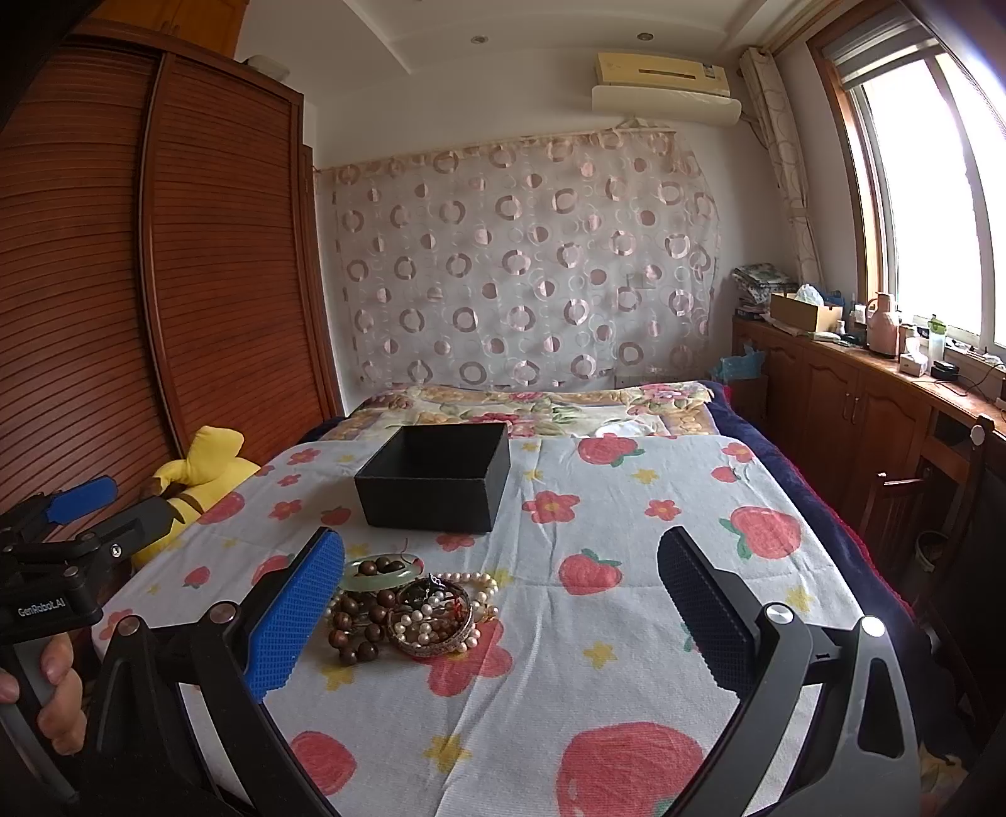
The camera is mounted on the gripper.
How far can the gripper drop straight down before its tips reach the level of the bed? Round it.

around 0.14 m

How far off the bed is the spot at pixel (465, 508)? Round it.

around 0.03 m

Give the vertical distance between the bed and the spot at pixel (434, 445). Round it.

around 0.03 m

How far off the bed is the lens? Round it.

around 0.22 m

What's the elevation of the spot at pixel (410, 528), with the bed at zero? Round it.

around 0.00 m

